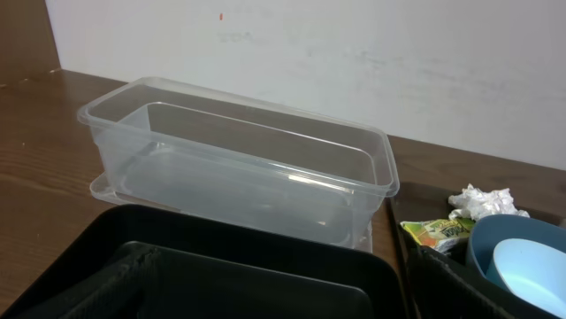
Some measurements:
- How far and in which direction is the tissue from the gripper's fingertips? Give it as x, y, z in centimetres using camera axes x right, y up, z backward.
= 26.4, -2.7, -29.7
